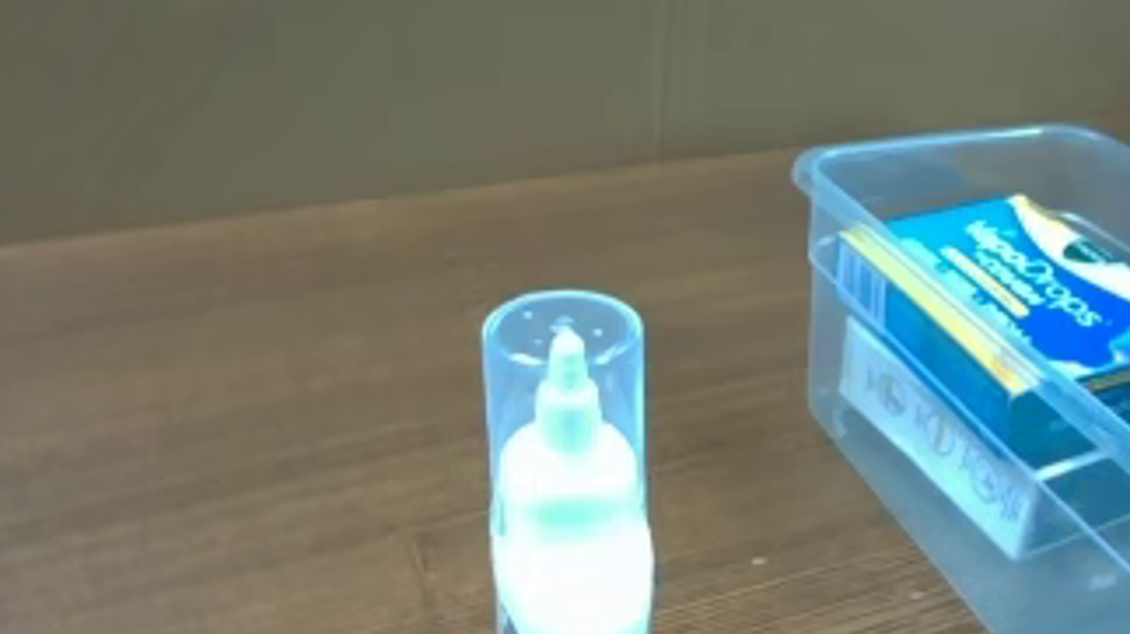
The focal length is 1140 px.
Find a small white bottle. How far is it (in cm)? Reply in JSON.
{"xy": [565, 341], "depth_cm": 20.1}
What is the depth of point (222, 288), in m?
0.500
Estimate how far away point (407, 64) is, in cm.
56.2
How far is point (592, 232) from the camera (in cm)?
56.5
